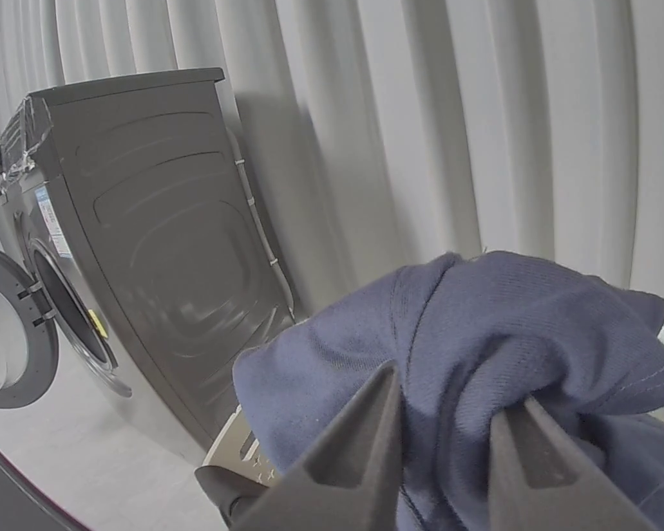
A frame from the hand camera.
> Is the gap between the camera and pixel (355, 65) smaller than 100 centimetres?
yep
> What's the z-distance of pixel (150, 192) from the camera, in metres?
0.581 metres
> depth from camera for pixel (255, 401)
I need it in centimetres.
13.4 centimetres
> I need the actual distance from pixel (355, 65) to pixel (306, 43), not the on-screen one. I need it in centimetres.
12.6 centimetres
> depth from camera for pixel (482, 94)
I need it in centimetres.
57.2 centimetres
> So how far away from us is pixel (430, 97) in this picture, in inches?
23.9 inches
